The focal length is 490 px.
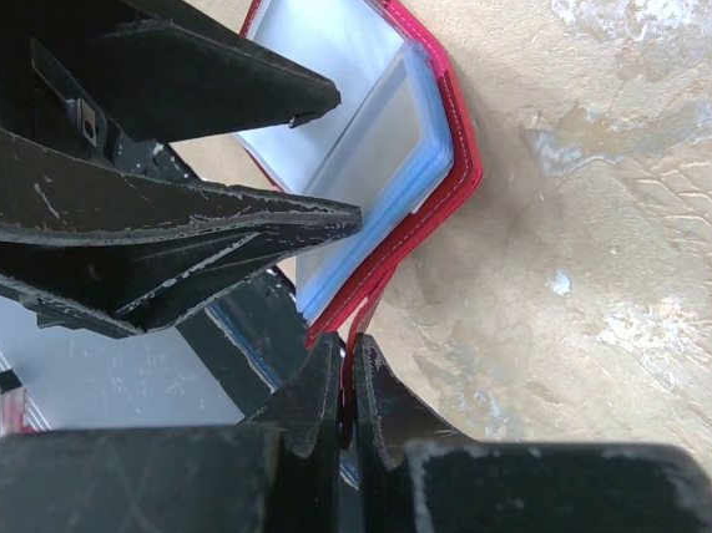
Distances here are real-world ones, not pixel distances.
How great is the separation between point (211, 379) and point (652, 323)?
10.69 inches

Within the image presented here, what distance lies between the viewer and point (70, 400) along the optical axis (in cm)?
53.6

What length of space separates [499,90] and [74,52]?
133 millimetres

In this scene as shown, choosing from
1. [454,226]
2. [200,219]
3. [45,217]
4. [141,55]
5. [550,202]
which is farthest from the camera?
[454,226]

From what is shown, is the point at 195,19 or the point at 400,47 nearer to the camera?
the point at 195,19

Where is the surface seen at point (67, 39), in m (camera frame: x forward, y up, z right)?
(0.131, 0.061, -0.077)

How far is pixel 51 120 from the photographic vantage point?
0.137 metres

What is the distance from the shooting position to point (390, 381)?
102 mm

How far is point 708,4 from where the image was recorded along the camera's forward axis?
0.134 metres

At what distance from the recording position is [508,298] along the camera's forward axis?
19.5 centimetres

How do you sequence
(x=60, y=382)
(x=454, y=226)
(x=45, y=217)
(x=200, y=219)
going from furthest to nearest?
(x=60, y=382) > (x=454, y=226) > (x=200, y=219) > (x=45, y=217)

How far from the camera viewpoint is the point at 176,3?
13.8cm

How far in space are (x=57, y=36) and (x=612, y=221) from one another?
174 millimetres

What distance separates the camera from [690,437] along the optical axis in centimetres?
16.8

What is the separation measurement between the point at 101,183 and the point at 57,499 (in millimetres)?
86

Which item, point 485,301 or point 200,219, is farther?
point 485,301

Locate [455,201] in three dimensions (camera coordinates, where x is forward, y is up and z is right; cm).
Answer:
(13.8, 1.8, 2.8)

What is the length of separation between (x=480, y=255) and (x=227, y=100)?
0.363 feet

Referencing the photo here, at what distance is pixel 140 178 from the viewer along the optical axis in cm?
11.0

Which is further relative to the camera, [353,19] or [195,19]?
[353,19]

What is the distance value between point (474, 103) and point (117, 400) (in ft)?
1.386

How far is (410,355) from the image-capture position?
9.20 inches

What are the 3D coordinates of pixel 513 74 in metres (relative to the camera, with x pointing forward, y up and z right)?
(0.169, 0.066, 0.054)
